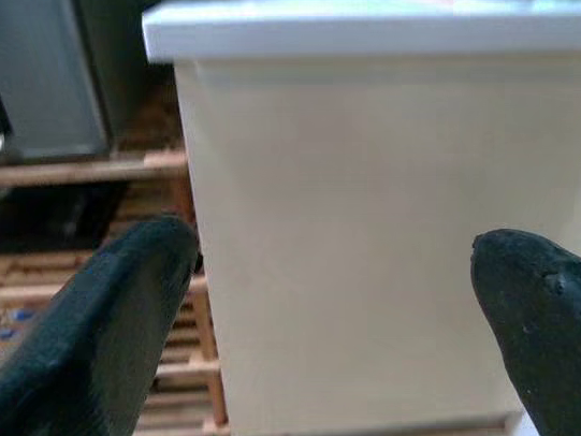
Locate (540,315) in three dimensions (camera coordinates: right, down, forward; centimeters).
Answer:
(4.4, 1.7, 7.5)

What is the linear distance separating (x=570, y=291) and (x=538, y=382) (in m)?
0.020

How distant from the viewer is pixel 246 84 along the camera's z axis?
0.423 m

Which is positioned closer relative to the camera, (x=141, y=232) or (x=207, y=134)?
(x=141, y=232)

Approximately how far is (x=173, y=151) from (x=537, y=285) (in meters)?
0.512

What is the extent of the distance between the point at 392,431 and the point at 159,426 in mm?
452

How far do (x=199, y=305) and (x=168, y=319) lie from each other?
21.80 inches

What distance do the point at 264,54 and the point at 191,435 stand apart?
738mm

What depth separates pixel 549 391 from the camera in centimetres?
7.5

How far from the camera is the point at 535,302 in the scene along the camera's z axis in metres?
0.076

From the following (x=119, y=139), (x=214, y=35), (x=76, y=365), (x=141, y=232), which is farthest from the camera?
(x=119, y=139)

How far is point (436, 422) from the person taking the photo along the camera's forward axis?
2.702 ft

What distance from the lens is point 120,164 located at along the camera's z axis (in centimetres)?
51.8

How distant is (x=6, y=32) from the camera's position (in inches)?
17.15

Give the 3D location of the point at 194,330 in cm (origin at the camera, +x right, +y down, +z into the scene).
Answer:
(-15.0, 17.5, 69.2)

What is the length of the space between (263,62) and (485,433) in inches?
32.14

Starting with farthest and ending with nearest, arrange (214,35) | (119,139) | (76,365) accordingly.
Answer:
(119,139), (214,35), (76,365)

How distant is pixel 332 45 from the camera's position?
1.317ft

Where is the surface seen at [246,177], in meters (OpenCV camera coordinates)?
(-0.049, -0.045, 0.481)

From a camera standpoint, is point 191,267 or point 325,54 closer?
point 191,267

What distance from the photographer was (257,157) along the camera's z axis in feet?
1.536

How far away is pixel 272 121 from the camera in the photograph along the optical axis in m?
0.446

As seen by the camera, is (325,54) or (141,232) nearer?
(141,232)
